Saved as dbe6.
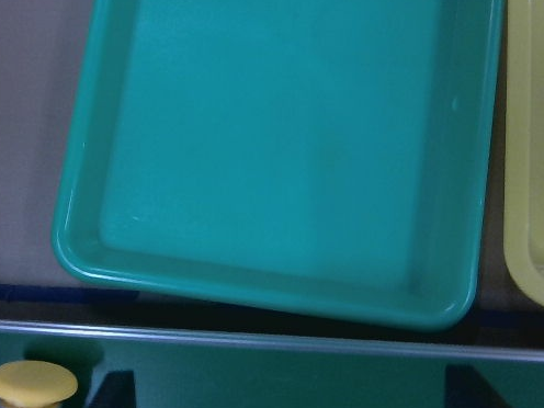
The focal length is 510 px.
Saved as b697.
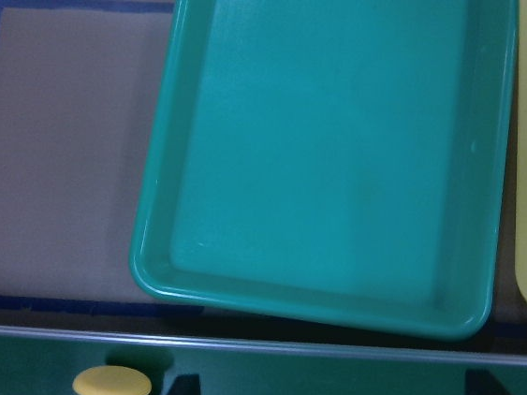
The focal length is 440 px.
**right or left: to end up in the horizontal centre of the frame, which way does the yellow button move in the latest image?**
right

